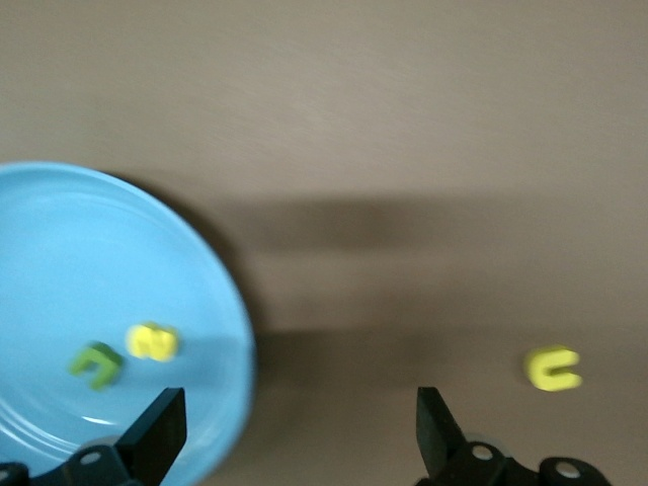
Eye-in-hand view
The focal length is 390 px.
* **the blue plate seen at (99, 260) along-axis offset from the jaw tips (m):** 0.05
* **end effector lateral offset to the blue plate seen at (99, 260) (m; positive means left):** 0.11
